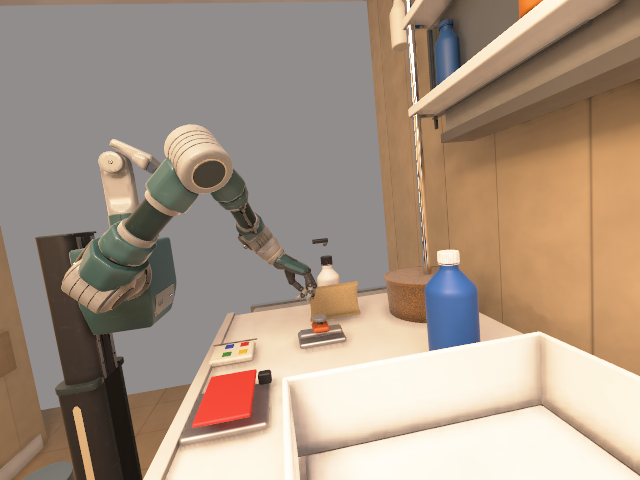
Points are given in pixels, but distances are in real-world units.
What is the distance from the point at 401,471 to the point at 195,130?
0.62 m

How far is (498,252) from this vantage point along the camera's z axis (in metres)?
1.01

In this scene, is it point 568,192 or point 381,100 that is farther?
point 381,100

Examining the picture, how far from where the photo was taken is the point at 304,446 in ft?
1.46

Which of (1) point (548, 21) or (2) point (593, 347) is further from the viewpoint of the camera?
(2) point (593, 347)

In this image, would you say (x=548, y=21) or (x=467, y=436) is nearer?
(x=467, y=436)

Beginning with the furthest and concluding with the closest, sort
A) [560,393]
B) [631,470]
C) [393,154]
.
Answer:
[393,154]
[560,393]
[631,470]

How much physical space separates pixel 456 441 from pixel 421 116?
35.59 inches

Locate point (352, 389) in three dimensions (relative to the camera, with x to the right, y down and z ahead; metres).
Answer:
(0.050, 0.230, 0.448)

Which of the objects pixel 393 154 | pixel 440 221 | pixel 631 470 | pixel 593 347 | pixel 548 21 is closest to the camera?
pixel 631 470

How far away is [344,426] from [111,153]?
0.78 meters

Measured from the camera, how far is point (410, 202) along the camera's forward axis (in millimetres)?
1630

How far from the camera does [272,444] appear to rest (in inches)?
19.87

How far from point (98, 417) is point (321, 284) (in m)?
0.71

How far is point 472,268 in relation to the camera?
116.1cm

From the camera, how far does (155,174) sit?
0.52 meters

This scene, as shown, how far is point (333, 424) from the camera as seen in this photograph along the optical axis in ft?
1.47

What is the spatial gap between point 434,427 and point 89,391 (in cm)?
79.4

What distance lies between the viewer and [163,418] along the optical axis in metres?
1.97

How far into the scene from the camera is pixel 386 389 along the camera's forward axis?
45.6cm

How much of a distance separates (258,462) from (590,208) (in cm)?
89.2

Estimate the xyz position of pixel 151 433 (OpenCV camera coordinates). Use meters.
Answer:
(-1.062, 1.220, 1.839)

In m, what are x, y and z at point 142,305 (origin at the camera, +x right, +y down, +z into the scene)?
(-0.433, 0.160, 0.711)
